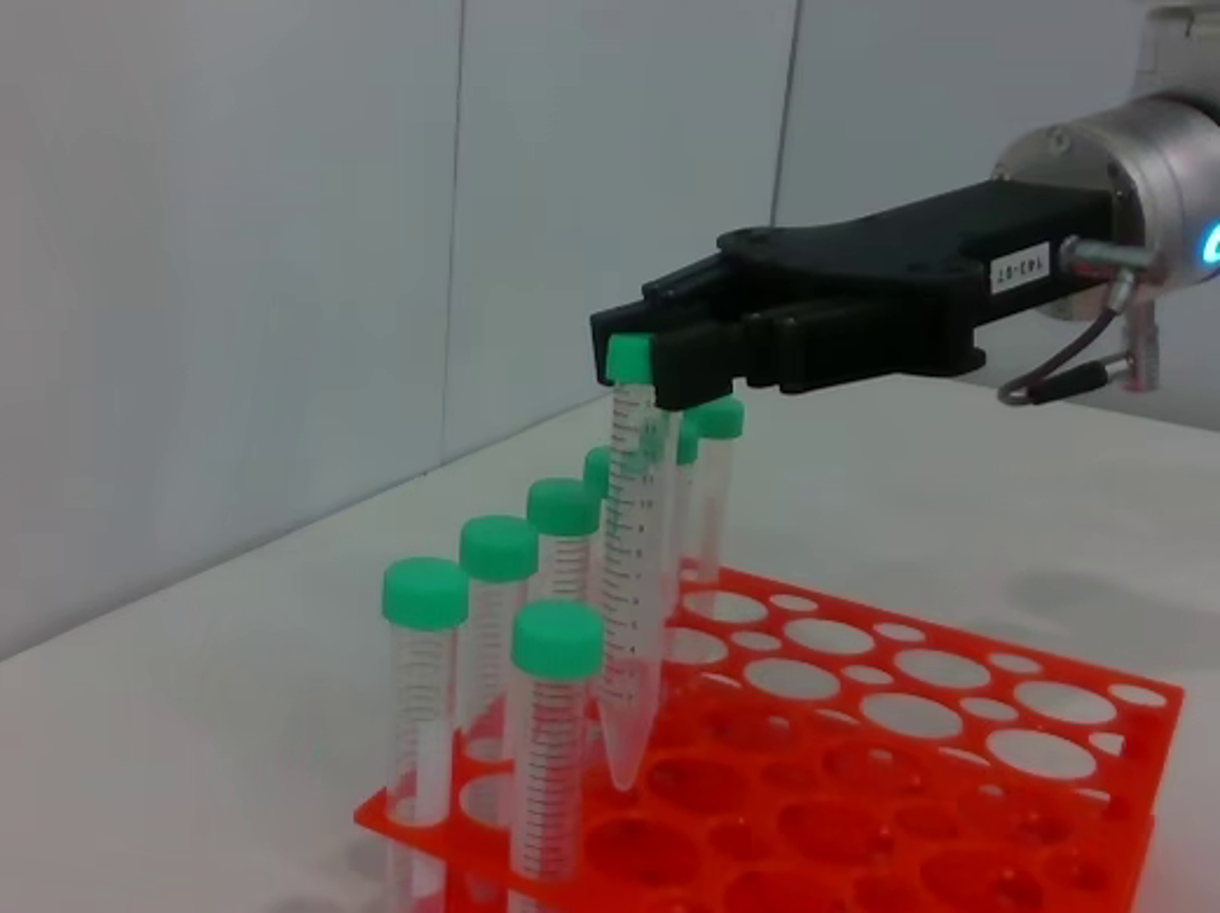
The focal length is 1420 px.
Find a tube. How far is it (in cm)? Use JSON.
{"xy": [628, 565], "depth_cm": 38.2}
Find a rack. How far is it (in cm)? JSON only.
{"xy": [1143, 710], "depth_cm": 43.0}
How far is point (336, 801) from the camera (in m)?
0.46
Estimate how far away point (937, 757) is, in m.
0.40
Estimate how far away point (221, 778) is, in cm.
46.7
